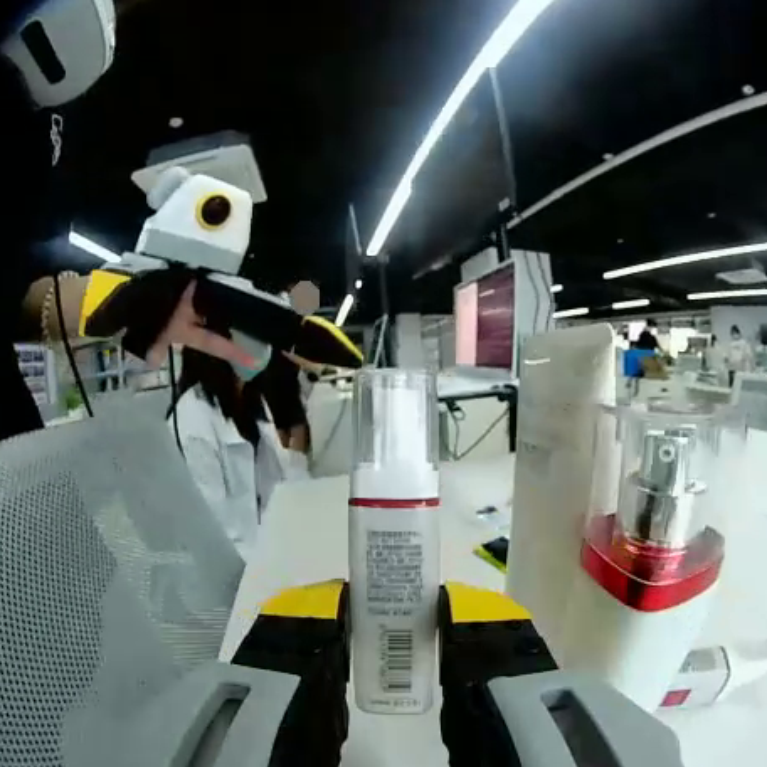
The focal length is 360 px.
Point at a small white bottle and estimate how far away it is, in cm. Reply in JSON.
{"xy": [396, 454], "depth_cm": 10.0}
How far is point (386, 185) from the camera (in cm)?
297.8
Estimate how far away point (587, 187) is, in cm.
275.6
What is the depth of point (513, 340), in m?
0.64
